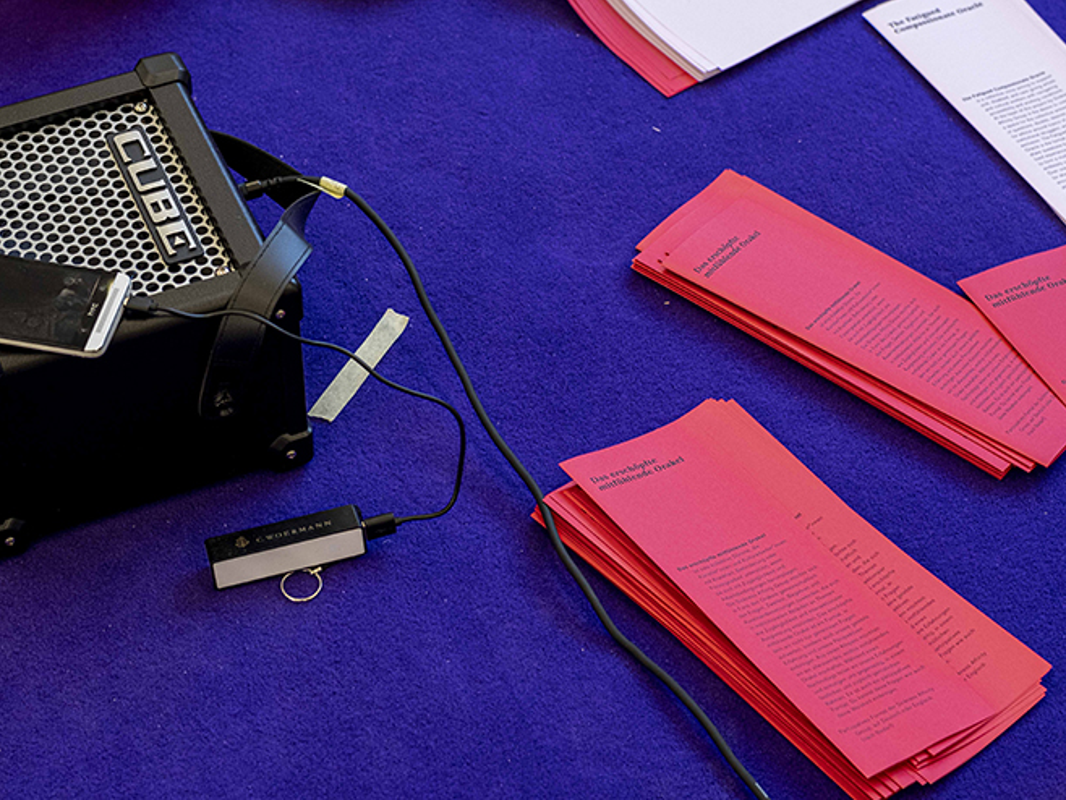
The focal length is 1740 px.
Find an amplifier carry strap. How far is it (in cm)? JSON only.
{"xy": [255, 280], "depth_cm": 98.8}
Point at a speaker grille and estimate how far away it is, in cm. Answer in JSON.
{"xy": [67, 200], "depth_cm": 102.6}
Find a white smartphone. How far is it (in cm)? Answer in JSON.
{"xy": [7, 302], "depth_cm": 95.8}
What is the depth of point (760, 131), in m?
1.349
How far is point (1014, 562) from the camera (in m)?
1.140
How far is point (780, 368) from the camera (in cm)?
121.6
